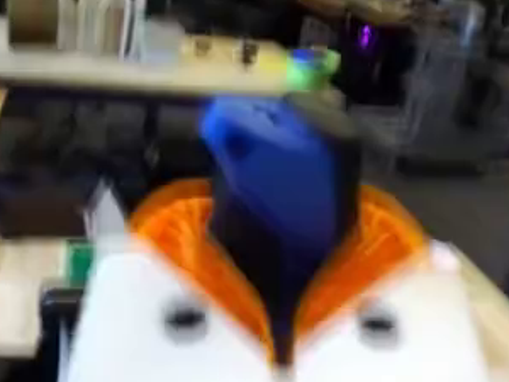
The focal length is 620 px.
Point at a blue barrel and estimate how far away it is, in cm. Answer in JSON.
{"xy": [274, 187], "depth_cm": 16.9}
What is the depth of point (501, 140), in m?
3.834
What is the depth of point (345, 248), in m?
0.170
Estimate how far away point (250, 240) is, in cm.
16.8
